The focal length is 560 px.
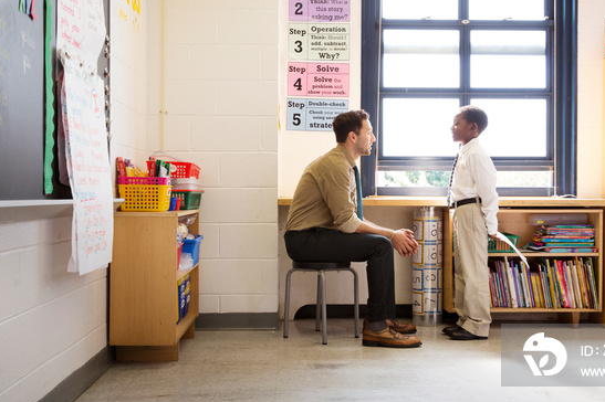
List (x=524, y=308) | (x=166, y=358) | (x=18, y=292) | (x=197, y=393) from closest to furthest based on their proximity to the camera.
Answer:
(x=18, y=292) < (x=197, y=393) < (x=166, y=358) < (x=524, y=308)

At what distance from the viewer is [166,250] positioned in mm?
2801

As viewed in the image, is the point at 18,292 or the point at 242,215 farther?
the point at 242,215

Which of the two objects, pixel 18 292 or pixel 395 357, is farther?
pixel 395 357

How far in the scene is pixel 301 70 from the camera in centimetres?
404

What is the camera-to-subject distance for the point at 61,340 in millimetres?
2262

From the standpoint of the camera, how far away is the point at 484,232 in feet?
11.0

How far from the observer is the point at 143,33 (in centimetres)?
350

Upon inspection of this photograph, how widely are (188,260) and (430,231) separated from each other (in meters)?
1.56

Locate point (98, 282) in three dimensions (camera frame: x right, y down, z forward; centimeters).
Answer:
(-96, 38, 270)

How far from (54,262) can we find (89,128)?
592 millimetres

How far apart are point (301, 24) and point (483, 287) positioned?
2.23 m

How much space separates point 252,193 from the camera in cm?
365

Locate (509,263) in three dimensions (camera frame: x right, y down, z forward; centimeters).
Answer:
(137, 41, 367)

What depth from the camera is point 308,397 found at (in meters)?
2.35

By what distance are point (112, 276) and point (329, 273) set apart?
1.65 meters

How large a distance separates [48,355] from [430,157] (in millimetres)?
2968

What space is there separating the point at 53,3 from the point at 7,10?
377mm

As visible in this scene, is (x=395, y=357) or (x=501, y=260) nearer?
(x=395, y=357)

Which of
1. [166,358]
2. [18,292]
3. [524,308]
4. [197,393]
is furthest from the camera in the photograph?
[524,308]

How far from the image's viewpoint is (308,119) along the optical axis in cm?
406

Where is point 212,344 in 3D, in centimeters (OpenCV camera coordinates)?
(-52, 83, 328)

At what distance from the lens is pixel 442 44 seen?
4.20 m
